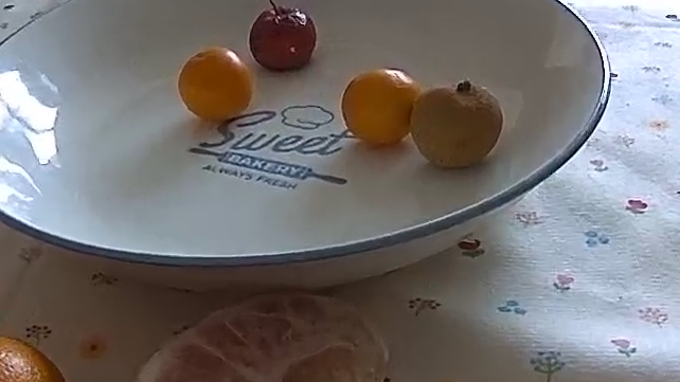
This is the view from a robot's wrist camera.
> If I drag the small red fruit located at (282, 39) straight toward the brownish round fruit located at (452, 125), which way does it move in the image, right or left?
right
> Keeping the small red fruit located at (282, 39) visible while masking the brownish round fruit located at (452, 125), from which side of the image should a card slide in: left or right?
right
